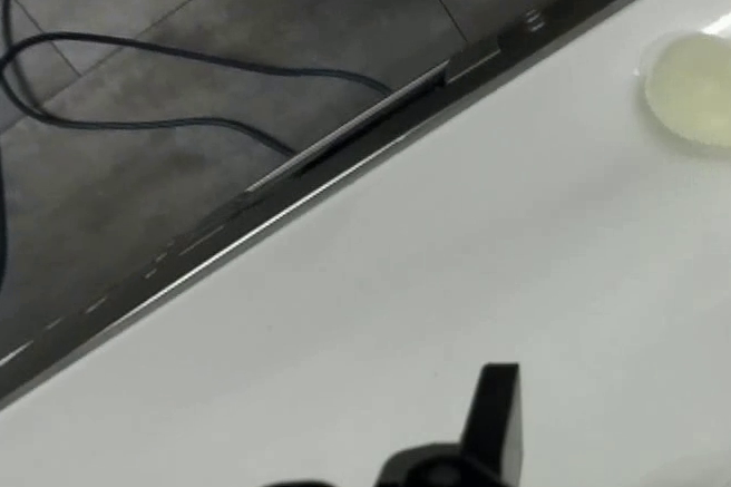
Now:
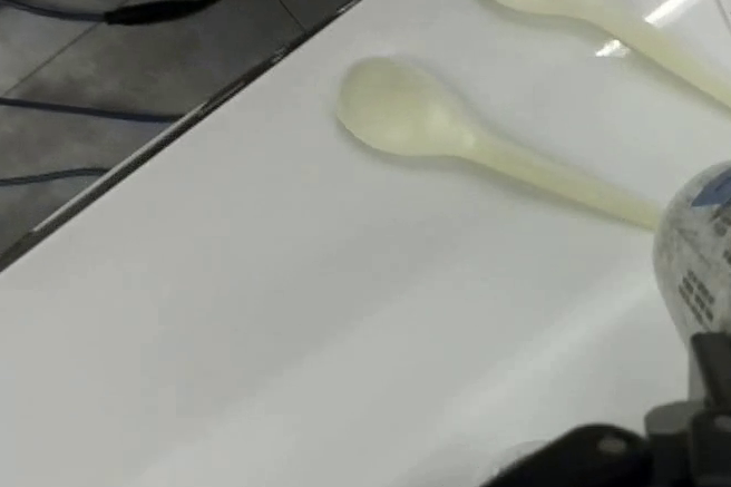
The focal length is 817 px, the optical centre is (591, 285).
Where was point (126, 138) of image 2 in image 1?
[249, 89]
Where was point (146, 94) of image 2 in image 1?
[273, 46]
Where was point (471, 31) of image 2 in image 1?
out of view
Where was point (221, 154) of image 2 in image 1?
[512, 130]
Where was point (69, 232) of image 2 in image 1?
[345, 202]
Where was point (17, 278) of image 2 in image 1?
[285, 246]
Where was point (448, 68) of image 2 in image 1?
out of view
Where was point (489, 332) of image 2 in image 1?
out of view
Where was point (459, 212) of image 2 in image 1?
out of view
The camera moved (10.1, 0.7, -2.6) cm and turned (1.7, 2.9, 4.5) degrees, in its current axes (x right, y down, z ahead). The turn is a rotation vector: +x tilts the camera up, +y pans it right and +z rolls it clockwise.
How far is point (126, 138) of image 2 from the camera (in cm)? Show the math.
Match in image 1: (249, 89)
Lens distortion: small
Corrected for the turn = (249, 89) rotated by (-1.7, -2.9, -4.5) degrees = (188, 140)
Shift in x = 188 − 126 = 62 px
Pixels from centre = 188 − 591 = -403 px
Depth = (focal length × move right − pixels from centre × move ahead) ÷ shift = (817 × 10.1 − (-403) × (-2.6)) ÷ 62 = (8251.7 − 1047.8) ÷ 62 = 7203.9 ÷ 62 = 116.2 cm
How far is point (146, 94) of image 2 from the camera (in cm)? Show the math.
Match in image 1: (273, 46)
Lens distortion: small
Corrected for the turn = (273, 46) rotated by (-1.7, -2.9, -4.5) degrees = (210, 95)
Shift in x = 210 − 146 = 64 px
Pixels from centre = 210 − 591 = -381 px
Depth = (focal length × move right − pixels from centre × move ahead) ÷ shift = (817 × 10.1 − (-381) × (-2.6)) ÷ 64 = (8251.7 − 990.6) ÷ 64 = 7261.1 ÷ 64 = 113.5 cm
